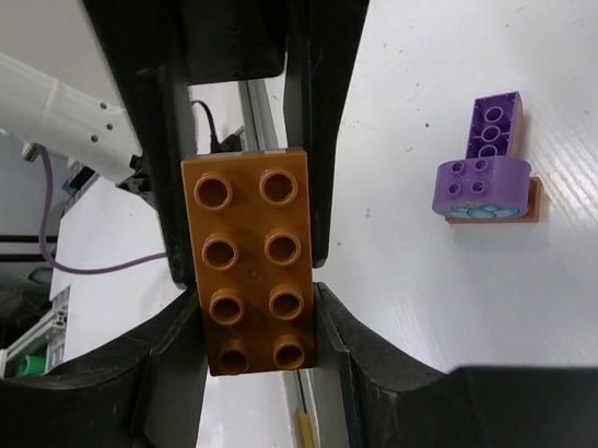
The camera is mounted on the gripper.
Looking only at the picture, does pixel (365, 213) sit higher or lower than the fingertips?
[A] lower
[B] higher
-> [B] higher
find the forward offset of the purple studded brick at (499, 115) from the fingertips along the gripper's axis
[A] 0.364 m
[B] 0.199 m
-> [B] 0.199 m
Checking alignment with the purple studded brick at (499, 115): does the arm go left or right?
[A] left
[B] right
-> [B] right
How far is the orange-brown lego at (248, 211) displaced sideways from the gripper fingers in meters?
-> left: 0.002 m
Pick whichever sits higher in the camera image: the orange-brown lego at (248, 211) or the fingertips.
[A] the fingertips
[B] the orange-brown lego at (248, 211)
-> [B] the orange-brown lego at (248, 211)
